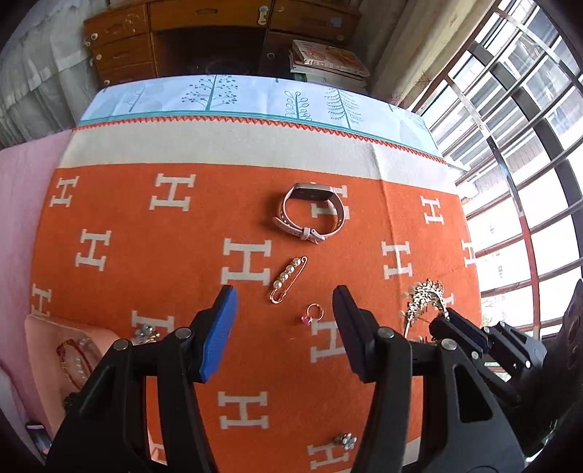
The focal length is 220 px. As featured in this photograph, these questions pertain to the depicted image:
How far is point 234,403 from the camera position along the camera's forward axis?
15.8 cm

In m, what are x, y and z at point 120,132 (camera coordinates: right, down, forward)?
(-0.229, -0.132, 0.225)

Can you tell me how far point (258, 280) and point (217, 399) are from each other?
4.99 inches

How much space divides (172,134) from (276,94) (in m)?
0.168

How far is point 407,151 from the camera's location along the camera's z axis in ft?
1.045

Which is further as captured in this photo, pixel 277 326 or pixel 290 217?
pixel 290 217

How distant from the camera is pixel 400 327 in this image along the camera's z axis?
0.707 ft

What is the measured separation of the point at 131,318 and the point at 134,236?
0.083 metres

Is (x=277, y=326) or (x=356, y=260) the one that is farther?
(x=356, y=260)

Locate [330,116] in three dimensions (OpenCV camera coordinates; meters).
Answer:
(0.068, -0.170, 0.307)

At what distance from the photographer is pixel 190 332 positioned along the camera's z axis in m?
0.077

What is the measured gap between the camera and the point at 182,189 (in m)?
0.219

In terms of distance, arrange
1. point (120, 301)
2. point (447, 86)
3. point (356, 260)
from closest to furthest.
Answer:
point (120, 301) < point (356, 260) < point (447, 86)

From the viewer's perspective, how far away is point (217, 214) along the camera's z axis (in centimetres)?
21.8

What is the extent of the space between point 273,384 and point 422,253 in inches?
9.35

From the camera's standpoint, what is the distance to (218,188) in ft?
0.749

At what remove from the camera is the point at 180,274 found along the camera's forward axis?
19.1 cm
